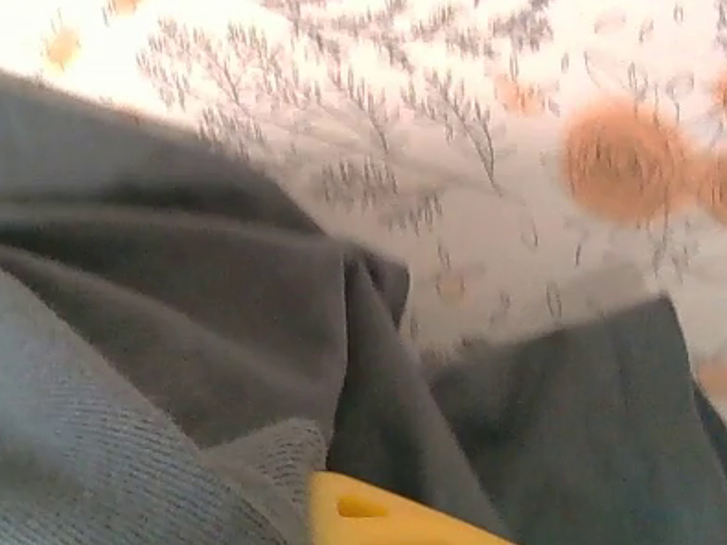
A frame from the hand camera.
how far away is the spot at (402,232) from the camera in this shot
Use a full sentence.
The estimated depth of the spot at (402,232) from the camera is 25.4 centimeters.
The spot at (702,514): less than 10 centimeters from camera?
No.
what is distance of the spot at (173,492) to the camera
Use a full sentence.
From the lens, the spot at (173,492) is about 7.5 centimeters away.
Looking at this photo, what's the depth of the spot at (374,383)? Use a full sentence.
Along the camera's viewing axis, the spot at (374,383) is 20.0 centimeters out.
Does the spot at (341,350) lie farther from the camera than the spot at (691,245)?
No.
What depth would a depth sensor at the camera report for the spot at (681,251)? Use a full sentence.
The scene depth at the spot at (681,251) is 25.7 centimeters.
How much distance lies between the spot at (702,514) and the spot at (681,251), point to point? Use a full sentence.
Going straight from the spot at (702,514) to the spot at (681,251) covers 9.1 centimeters.
